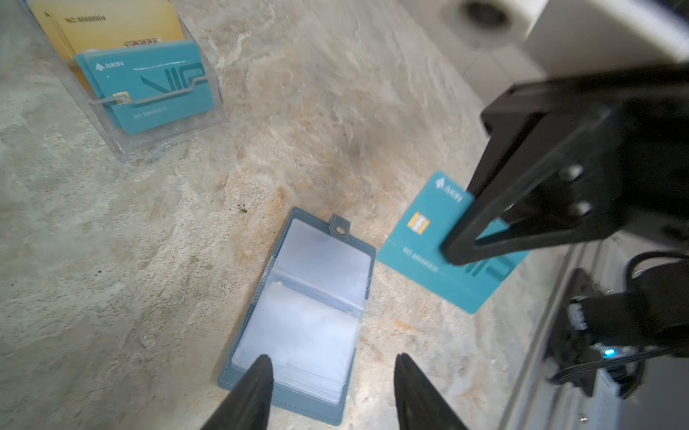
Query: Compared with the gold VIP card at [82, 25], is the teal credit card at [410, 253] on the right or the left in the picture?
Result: right
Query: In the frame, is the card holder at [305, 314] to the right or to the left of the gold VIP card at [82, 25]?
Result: right
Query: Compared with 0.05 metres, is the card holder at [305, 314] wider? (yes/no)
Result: Yes.
